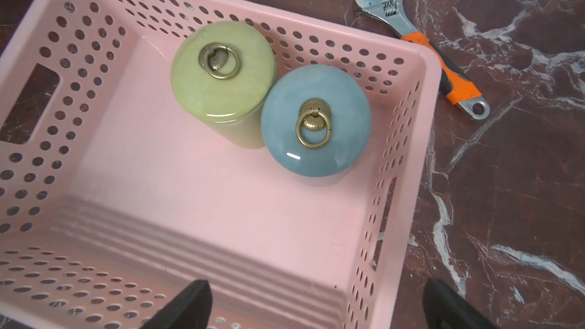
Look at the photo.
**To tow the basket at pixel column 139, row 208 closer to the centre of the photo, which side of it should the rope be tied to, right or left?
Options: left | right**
right

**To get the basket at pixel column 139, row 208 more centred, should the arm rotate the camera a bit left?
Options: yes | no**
yes

